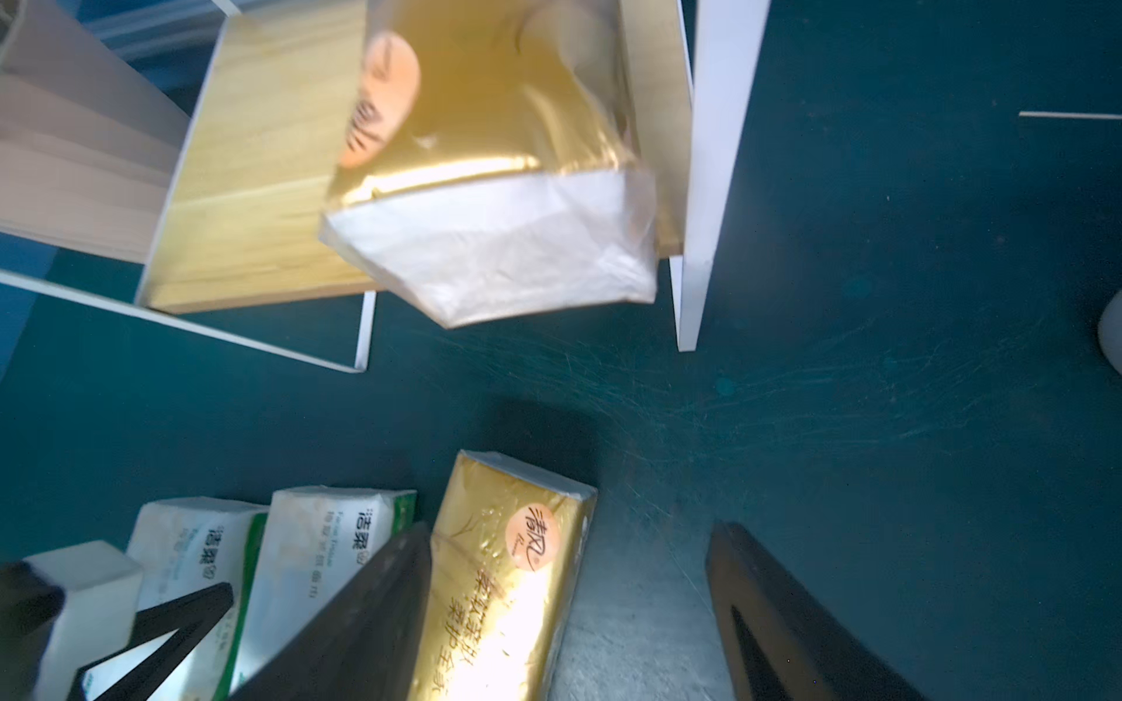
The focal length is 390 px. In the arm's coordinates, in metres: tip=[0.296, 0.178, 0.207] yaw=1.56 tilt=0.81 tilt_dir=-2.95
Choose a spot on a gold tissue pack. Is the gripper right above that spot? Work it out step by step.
Gold tissue pack: pixel (488, 208)
Where the gripper would land: (621, 508)
Gap right in the image ~ -0.011 m
Gap up in the image ~ 0.072 m
Image right, in the arm's axes = (cos(yaw), sin(yaw)) = (cos(1.56), sin(1.56)) = (0.011, 1.000)
Image up, in the arm's axes = (-sin(yaw), cos(yaw)) = (-1.000, 0.011)
Move = gap right * image right + gap up * image up = -0.011 * (0.011, 1.000) + 0.072 * (-1.000, 0.011) = (-0.072, -0.010) m
Goal = tip + move = (0.296, 0.178) + (-0.072, -0.010) = (0.224, 0.168) m
Length of the move = sqrt((-0.072)**2 + (-0.010)**2) = 0.073 m
Lined up (within 0.02 m)? 0.073 >= 0.02, so no
